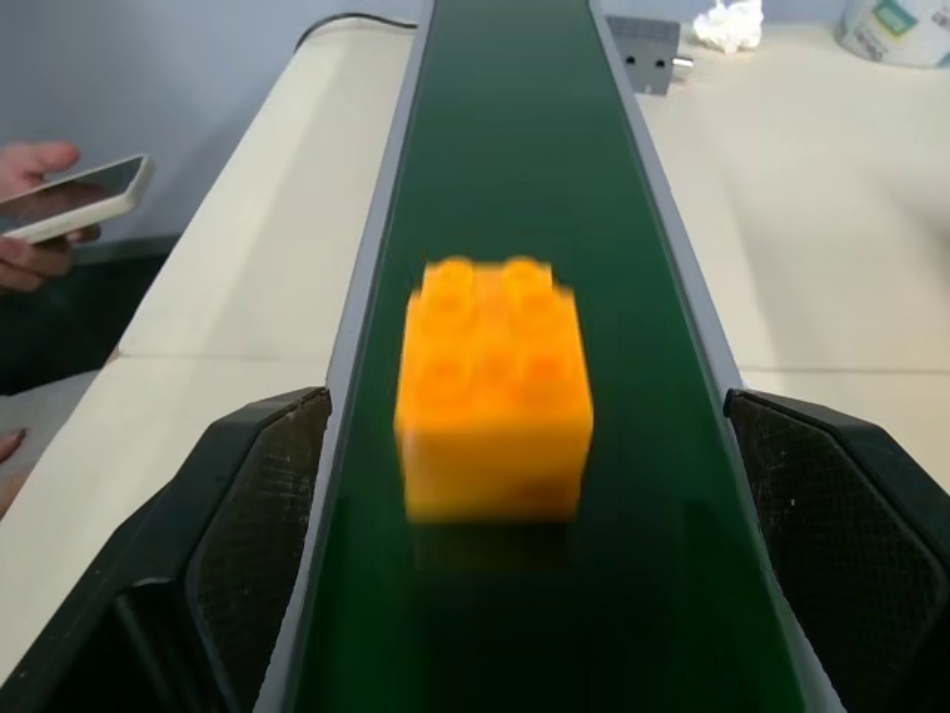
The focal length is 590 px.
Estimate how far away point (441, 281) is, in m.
0.110
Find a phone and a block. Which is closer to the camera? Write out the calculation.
Phone: at (73, 199), depth ≈ 41.3 cm
Block: at (493, 391), depth ≈ 9.2 cm
Depths: 9.2 < 41.3
Answer: block
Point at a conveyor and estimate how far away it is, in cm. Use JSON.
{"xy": [512, 132], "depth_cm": 20.0}
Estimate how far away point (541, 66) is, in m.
0.239
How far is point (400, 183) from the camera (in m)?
0.180
